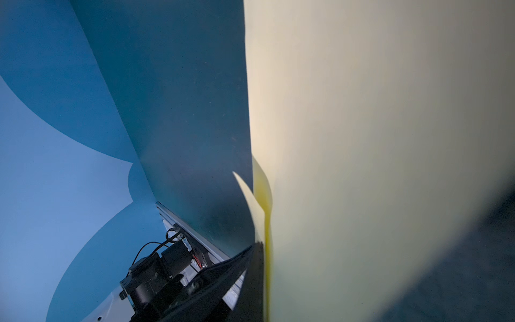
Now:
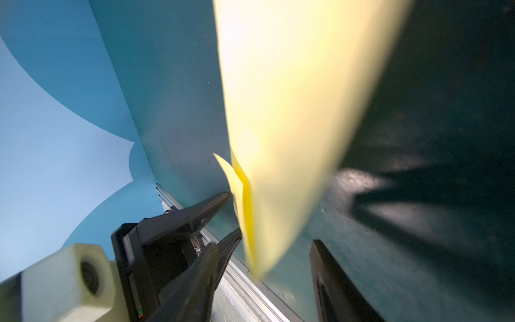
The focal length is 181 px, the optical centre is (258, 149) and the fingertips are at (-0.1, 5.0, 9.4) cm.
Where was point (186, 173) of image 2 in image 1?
[189, 189]
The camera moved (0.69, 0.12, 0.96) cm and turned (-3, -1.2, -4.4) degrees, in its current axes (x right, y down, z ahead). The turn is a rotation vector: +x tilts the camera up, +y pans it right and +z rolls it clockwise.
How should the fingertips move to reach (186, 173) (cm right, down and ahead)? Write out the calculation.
In image 1: (189, 189)
Lens distortion: small
With the camera's turn undone = (189, 189) rotated by (3, 1.2, 4.4) degrees = (191, 174)
Disparity in x = 191 - 186 = 5 px, too small to triangulate
Estimated depth ≈ 31.8 cm
Right of the camera ≈ -12.6 cm
Down from the camera ≈ 3.9 cm
Offset = (right, down, depth) - fingertips = (-12.6, 3.9, 31.8) - (-0.1, 5.0, 9.4) = (-12.5, -1.1, 22.4) cm
Between the fingers? no
